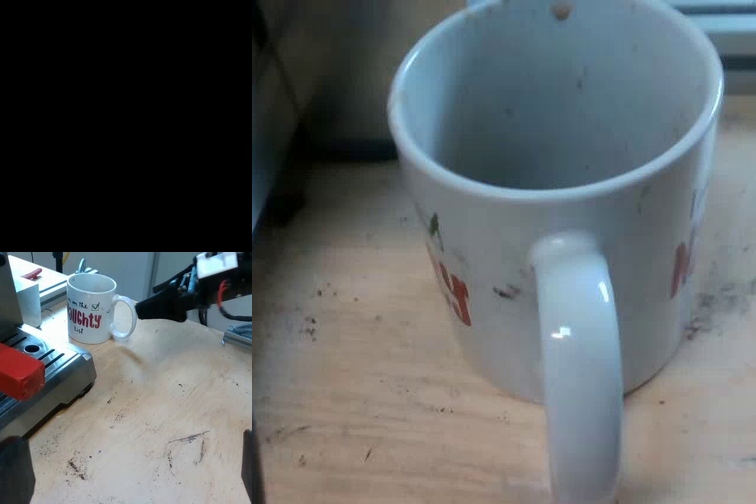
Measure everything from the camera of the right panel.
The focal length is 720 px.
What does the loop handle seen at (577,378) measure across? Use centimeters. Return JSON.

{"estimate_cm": 2}

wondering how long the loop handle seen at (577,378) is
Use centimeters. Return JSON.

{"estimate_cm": 7}

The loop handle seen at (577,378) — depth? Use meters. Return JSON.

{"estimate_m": 0.16}

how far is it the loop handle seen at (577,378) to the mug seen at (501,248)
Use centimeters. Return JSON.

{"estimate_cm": 4}

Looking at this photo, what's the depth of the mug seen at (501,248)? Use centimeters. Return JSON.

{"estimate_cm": 18}

